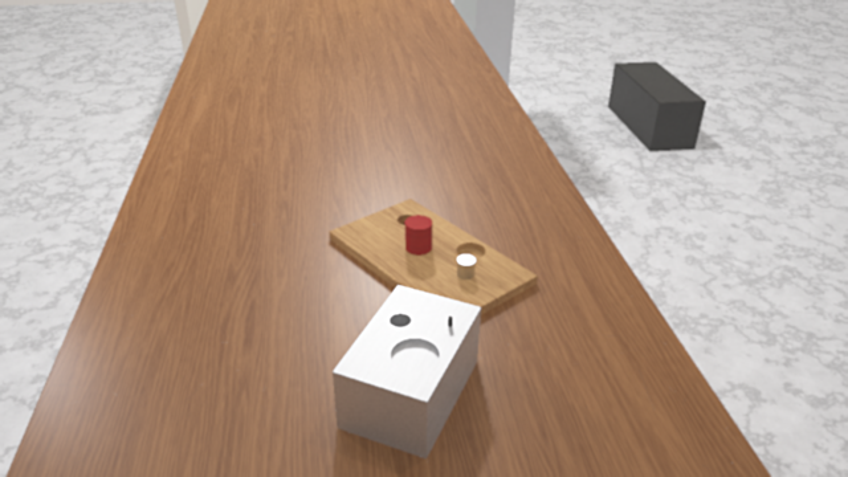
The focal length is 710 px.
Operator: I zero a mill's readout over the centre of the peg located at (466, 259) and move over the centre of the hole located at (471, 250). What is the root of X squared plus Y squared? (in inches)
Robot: 1.7
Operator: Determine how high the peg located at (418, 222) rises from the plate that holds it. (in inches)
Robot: 1.2
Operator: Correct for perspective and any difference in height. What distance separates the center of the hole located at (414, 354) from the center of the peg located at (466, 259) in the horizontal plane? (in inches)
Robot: 6.8
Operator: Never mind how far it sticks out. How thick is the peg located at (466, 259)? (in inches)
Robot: 0.7
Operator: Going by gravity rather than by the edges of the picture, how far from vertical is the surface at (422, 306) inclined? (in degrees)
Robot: 90
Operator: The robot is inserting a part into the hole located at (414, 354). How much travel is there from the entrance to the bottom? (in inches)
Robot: 0.2
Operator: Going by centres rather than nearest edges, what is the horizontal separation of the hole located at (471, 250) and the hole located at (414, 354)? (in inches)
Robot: 8.4
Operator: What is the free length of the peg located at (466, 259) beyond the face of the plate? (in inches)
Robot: 0.7
